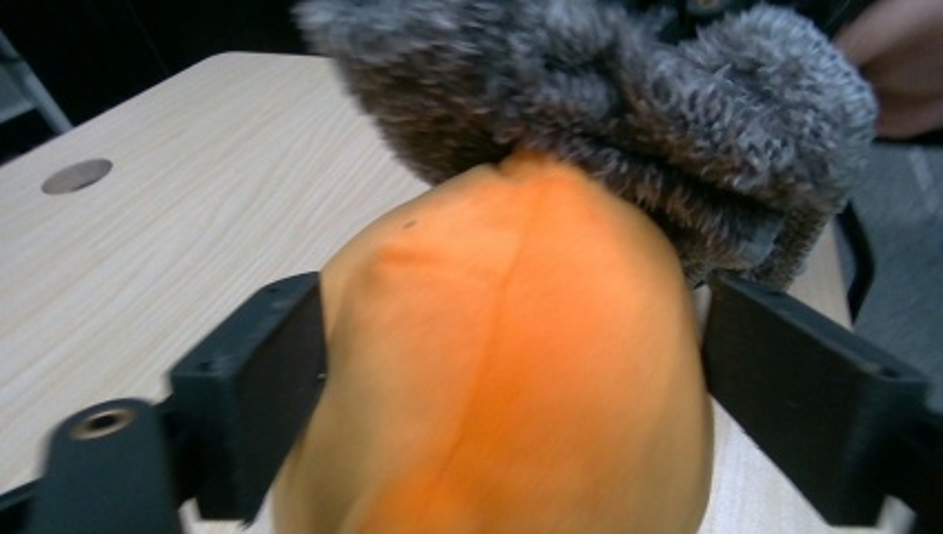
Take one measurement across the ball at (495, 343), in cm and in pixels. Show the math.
Physical span ~ 6.9 cm
Edge pixels: (325, 343), (697, 343)
Span in the image = 697 - 325 = 372 px
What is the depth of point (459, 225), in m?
0.090
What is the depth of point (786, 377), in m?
0.073
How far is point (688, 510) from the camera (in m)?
0.084
